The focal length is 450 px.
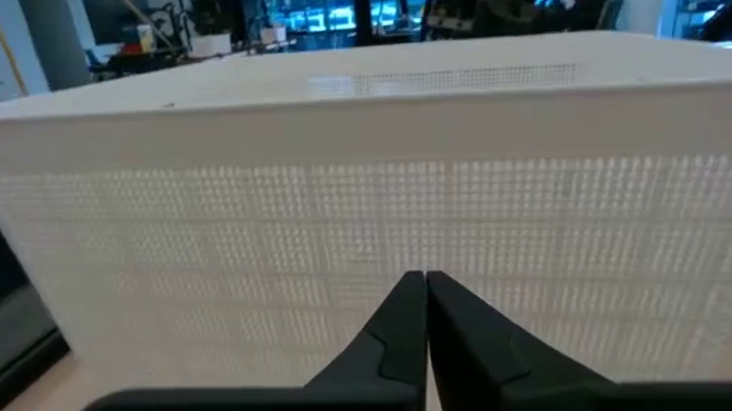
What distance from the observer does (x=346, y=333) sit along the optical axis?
0.212 meters

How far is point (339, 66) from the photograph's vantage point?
0.437 meters

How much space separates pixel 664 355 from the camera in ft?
0.614

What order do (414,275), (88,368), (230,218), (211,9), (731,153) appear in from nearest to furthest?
(414,275)
(731,153)
(230,218)
(88,368)
(211,9)

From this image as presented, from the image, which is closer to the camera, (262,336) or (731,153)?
(731,153)

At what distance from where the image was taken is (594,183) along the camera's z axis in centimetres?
15.8

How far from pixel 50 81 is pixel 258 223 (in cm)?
477.4

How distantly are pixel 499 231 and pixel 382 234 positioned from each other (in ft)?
0.151

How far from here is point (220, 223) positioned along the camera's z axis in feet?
0.645

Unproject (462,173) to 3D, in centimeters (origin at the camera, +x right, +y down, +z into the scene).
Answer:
(3.5, -1.2, 16.5)

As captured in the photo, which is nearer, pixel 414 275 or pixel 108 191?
pixel 414 275

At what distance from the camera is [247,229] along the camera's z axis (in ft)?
0.640

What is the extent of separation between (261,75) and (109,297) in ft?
0.924

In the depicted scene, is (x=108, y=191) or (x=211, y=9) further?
(x=211, y=9)

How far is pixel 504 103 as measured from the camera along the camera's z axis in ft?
0.494

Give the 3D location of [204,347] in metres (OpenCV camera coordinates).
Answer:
(-0.084, 0.074, 0.237)

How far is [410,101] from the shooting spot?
0.512 ft

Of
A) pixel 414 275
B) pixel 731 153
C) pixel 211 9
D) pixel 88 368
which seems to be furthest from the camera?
pixel 211 9

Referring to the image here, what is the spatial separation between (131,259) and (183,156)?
68 millimetres

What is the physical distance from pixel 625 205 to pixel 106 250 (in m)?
0.226

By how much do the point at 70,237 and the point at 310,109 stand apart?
143 millimetres

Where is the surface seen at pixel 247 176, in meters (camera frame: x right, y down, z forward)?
(-0.047, -0.012, 0.183)

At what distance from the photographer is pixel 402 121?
16.0 centimetres
